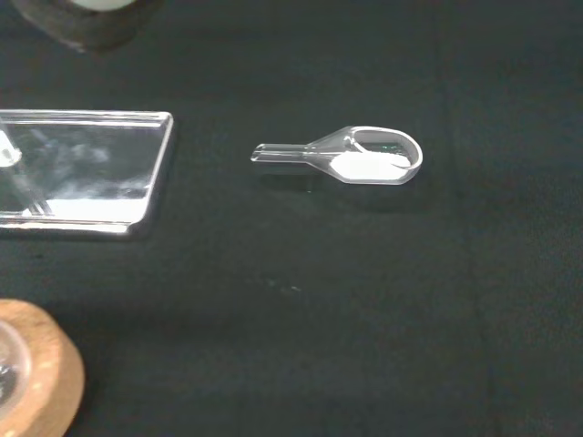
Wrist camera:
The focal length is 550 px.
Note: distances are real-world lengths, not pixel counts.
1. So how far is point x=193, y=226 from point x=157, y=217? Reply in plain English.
Approximately 0.025 m.
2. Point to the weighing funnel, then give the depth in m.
x=364, y=159, 0.342 m
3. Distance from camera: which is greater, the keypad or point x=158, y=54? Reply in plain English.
No keypad in view, so I can't say.
